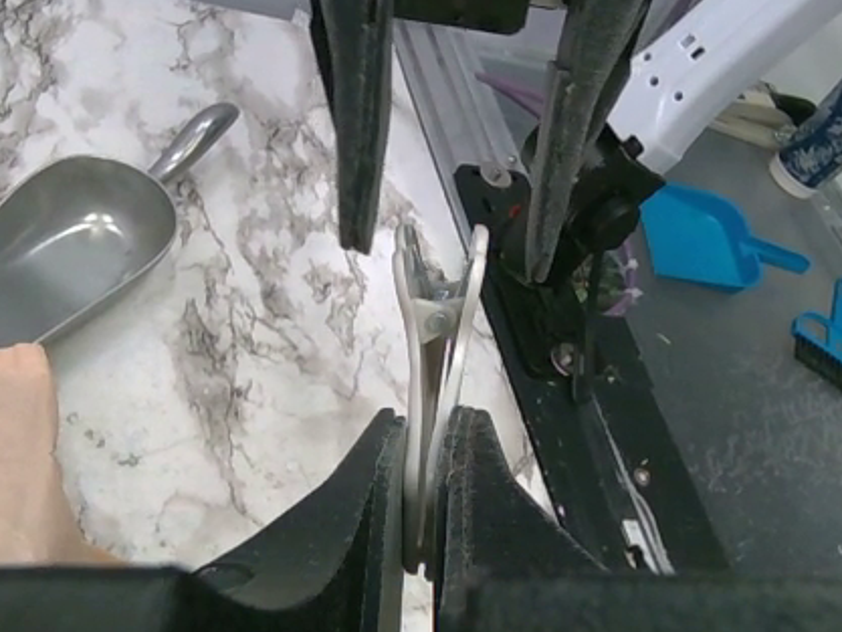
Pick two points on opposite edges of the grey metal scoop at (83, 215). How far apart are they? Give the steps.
Physical size: about 7.5 cm
Opposite edges: (46, 168), (134, 279)
Size in the image = sqrt((134 - 46)^2 + (279 - 168)^2) = 142 px
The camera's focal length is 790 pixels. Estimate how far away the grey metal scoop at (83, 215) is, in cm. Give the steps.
Depth = focal length * physical size / size in the image = 790 * 7.5 / 142 = 41.7 cm
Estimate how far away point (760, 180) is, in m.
0.89
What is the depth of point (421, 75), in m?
0.71
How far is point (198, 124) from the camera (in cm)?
49.0
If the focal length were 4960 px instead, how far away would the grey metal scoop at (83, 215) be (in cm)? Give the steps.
Depth = focal length * physical size / size in the image = 4960 * 7.5 / 142 = 262.0 cm
